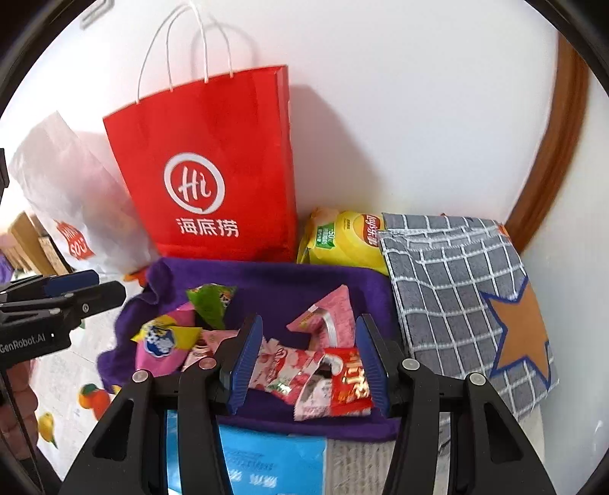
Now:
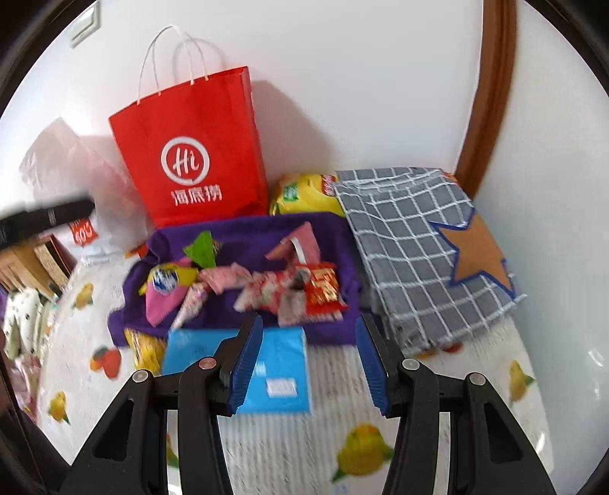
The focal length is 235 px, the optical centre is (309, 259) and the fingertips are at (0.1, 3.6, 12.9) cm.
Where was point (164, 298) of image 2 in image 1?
[158, 360]
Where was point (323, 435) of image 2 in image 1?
out of view
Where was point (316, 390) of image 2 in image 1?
[328, 486]
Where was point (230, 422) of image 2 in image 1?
out of view
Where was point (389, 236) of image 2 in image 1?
[438, 312]
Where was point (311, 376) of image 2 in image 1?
[325, 472]
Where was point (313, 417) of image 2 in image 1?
out of view
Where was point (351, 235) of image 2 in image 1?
[396, 311]
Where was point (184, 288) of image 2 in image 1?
[182, 351]
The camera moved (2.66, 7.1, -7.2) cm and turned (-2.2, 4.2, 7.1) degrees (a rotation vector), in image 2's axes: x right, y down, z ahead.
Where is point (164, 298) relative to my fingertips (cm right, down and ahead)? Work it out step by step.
In image 1: (158, 360)
Lens distortion: too large to triangulate
Estimated depth ≈ 25.4 cm
Right of the camera ≈ -18.4 cm
Down from the camera ≈ 5.0 cm
Offset = (right, down, depth) − fingertips = (-18.4, 5.0, 25.4) − (0.1, 3.6, 12.9) = (-18.5, 1.4, 12.5) cm
Is that point where the fingertips would close? no
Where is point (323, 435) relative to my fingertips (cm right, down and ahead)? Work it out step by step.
In image 1: out of view, so can't triangulate
Estimated depth ≈ 19.8 cm
Right of the camera ≈ 1.4 cm
Down from the camera ≈ 18.8 cm
Offset = (right, down, depth) − fingertips = (1.4, 18.8, 19.8) − (0.1, 3.6, 12.9) = (1.3, 15.2, 6.9) cm
Is that point where the fingertips would close? no
